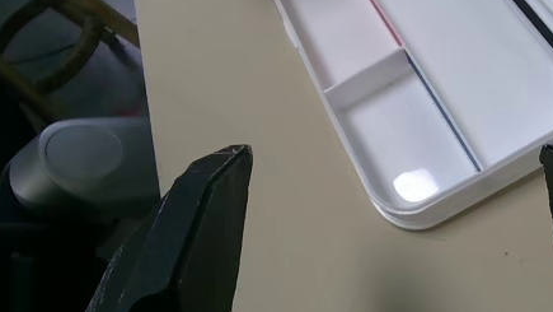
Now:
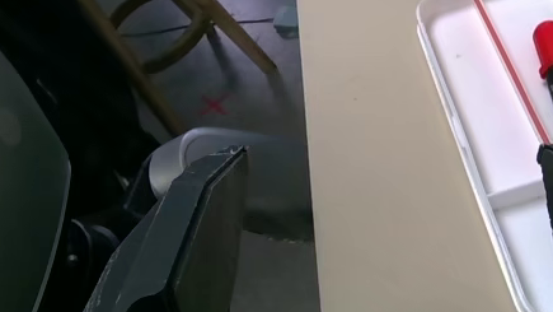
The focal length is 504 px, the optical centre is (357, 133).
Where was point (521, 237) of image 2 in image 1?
[372, 132]
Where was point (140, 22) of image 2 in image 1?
[34, 45]
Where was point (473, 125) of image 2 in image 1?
[310, 23]
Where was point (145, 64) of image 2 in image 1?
[38, 83]
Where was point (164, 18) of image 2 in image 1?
[58, 36]
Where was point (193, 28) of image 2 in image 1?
[86, 37]
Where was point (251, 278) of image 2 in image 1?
hidden
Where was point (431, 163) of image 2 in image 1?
[269, 75]
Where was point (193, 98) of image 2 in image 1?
[107, 113]
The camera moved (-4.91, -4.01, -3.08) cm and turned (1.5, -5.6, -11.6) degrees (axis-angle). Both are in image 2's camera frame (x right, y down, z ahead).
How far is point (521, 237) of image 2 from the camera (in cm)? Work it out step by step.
In image 1: (372, 132)
Lens distortion: small
Without the rotation = (372, 132) rotated by (-1.5, 5.6, 11.6) degrees = (420, 153)
Shift in x = 420 - 521 = -101 px
Pixels from centre = 420 - 357 = 63 px
Depth = (focal length × move right - pixels from centre × move ahead) / shift = (504 × (-4.91) - 63 × (-3.08)) / (-101) = (-2474.64 - (-194.04)) / (-101) = -2280.6 / (-101) = 22.6 cm
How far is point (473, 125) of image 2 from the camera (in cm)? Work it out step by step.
In image 1: (310, 23)
Lens distortion: small
Without the rotation = (310, 23) rotated by (-1.5, 5.6, 11.6) degrees = (381, 35)
Shift in x = 381 - 473 = -92 px
Pixels from centre = 381 - 357 = 24 px
Depth = (focal length × move right - pixels from centre × move ahead) / shift = (504 × (-4.91) - 24 × (-3.08)) / (-92) = (-2474.64 - (-73.92)) / (-92) = -2400.72 / (-92) = 26.1 cm
